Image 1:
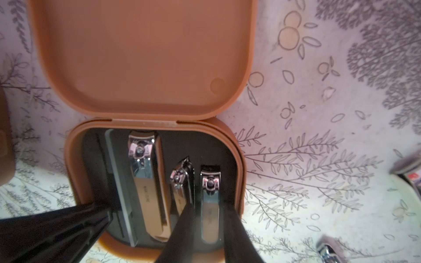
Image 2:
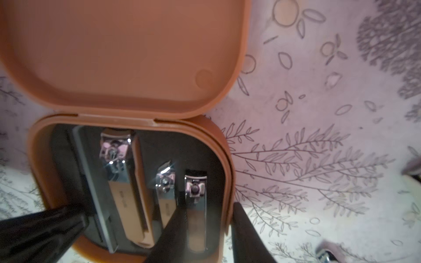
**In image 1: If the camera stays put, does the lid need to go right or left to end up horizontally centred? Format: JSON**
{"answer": "right"}

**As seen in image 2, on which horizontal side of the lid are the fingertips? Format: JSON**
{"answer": "right"}

